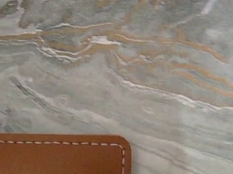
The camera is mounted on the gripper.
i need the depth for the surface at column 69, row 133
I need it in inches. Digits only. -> 4.4
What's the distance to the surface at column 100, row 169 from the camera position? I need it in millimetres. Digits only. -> 98
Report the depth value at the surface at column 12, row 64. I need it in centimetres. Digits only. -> 12.6
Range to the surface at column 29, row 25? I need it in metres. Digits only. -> 0.129
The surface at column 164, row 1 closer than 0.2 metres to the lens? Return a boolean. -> true
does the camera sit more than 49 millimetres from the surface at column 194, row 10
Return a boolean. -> true
